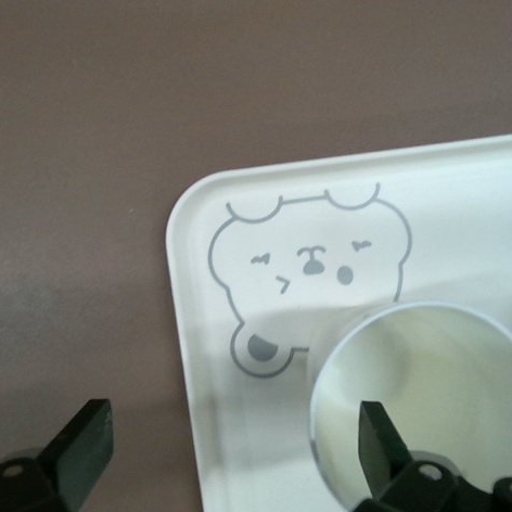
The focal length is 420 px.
The sideways correction needed to align the end effector with the tray at pixel (488,225) is 12.6 cm right.
Along the camera's viewing axis, the tray at pixel (488,225) is 21.3 cm out.
Distance from the claw tips to the cup at pixel (459,387) is estimated at 11.0 cm.
In the gripper frame, the vertical correction needed to align with the tray at pixel (488,225) is 7.8 cm up.
